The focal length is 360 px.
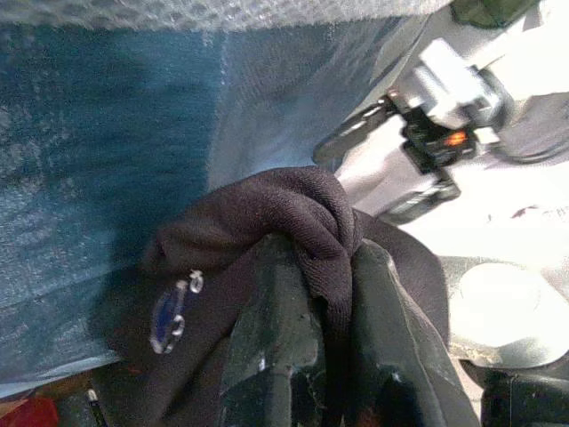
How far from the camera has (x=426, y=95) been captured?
23.5 cm

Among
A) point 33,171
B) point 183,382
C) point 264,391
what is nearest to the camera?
point 264,391

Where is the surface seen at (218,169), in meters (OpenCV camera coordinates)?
(-0.053, -0.033, 0.275)

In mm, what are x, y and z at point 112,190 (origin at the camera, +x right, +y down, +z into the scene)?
(-108, -13, 222)

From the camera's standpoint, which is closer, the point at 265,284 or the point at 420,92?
the point at 265,284

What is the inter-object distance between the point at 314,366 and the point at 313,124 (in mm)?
290

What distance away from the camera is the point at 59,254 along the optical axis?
23.9 centimetres

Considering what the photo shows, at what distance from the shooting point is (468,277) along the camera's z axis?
0.920 feet

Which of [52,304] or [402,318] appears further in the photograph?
[52,304]

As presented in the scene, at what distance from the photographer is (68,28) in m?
0.121

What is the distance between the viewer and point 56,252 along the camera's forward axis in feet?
0.768

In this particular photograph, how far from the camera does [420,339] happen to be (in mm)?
63

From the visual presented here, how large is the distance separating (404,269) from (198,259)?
2.79 inches

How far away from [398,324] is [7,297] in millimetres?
272

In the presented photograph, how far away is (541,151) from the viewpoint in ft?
1.022

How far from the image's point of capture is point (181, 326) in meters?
0.135

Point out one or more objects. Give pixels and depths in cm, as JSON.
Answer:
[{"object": "dark brown garment", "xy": [275, 200], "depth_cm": 8.3}]

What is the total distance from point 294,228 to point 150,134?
0.505 feet
